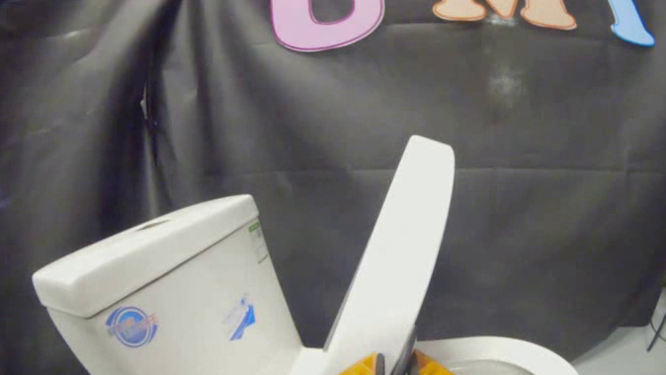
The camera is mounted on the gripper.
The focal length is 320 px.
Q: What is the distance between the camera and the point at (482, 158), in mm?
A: 615 mm.
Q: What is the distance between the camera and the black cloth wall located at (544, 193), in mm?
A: 580 mm.
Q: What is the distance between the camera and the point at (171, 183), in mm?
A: 678 mm.
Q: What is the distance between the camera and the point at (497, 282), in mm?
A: 640 mm.
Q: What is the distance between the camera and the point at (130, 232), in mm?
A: 323 mm.
